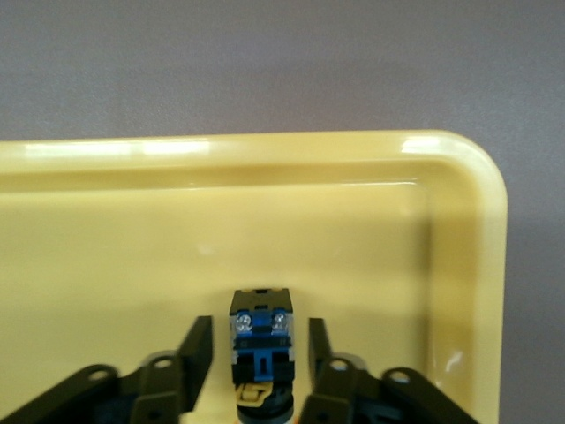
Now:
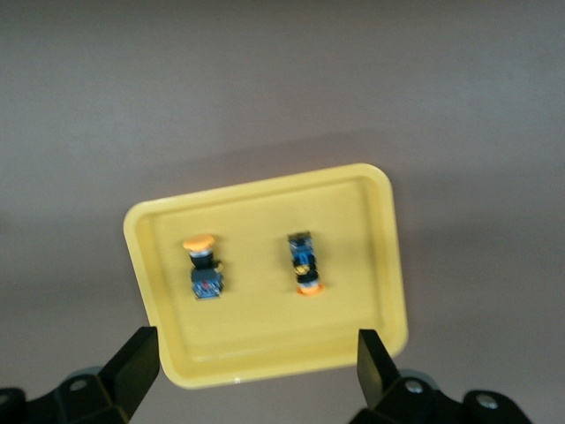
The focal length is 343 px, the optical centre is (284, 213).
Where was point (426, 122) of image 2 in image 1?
out of view
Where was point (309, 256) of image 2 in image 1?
[277, 357]
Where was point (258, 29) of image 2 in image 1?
out of view
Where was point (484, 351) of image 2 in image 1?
out of view
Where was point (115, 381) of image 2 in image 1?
on the gripper
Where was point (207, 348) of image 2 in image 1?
out of view
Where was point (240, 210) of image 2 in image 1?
[129, 218]
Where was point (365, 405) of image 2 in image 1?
on the gripper
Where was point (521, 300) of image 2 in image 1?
out of view
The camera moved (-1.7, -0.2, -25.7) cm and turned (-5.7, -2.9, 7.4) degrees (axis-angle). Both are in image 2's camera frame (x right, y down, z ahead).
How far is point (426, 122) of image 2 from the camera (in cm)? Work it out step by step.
Same point in image 1: out of view, so can't triangulate
Estimated depth ≈ 42.0 cm
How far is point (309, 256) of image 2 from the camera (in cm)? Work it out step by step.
Same point in image 1: (277, 357)
Lens distortion: small
Corrected for the turn = (277, 357) rotated by (5.7, 2.9, -7.4) degrees = (310, 317)
Shift in y = 317 − 256 = 61 px
Pixels from centre = 317 − 213 = 104 px
Depth = (focal length × move down − pixels from centre × move ahead) / shift = (343 × (-0.2) − 104 × (-25.7)) / 61 = (-68.6 − (-2672.8)) / 61 = 2604.2 / 61 = 42.7 cm
